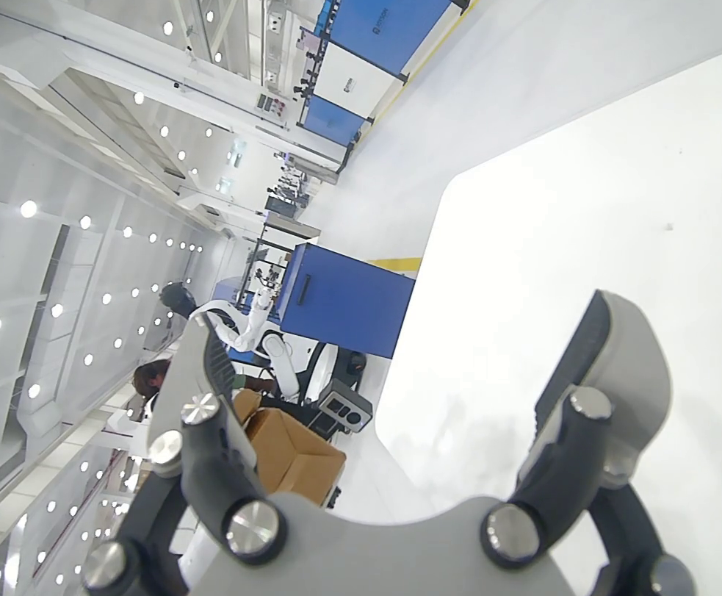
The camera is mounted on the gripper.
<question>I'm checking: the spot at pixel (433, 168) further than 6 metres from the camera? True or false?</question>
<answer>False.</answer>
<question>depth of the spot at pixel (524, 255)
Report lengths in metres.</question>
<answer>About 0.49 metres.</answer>
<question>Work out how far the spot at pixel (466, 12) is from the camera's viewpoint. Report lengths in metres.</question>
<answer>About 3.11 metres.</answer>
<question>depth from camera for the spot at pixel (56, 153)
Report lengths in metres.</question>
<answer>About 4.08 metres.</answer>
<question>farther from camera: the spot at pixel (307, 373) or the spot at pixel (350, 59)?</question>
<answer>The spot at pixel (350, 59).</answer>
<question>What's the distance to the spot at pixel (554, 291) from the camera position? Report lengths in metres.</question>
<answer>About 0.42 metres.</answer>
